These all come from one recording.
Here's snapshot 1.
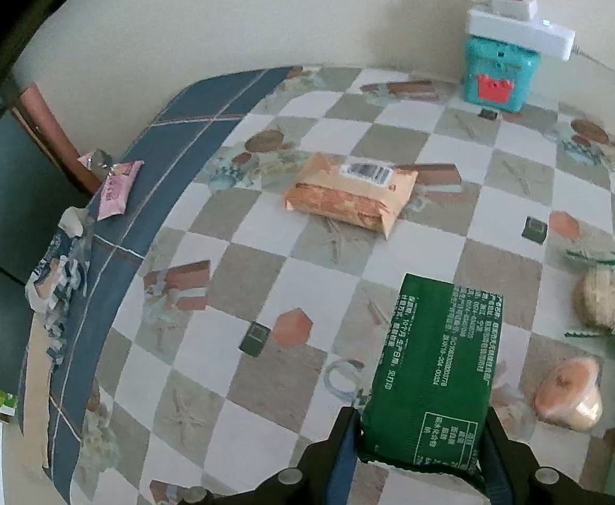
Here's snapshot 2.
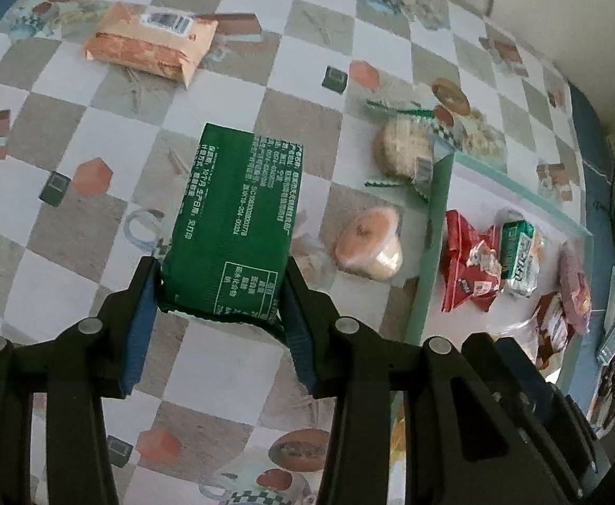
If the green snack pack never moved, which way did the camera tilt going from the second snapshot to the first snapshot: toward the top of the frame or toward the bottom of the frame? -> toward the top of the frame
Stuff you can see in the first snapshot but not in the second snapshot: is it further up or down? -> up
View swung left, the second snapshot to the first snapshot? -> yes
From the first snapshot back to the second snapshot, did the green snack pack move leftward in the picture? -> yes
